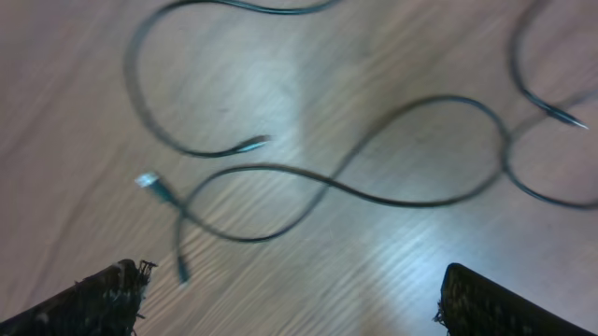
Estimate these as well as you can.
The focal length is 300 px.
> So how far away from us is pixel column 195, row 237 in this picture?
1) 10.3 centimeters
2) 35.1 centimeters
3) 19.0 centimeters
2
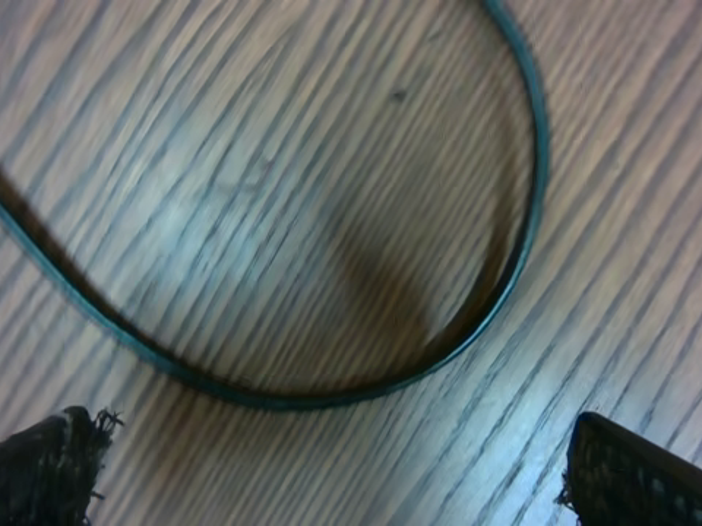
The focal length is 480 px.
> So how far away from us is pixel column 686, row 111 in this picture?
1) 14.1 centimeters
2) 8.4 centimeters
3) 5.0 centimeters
1
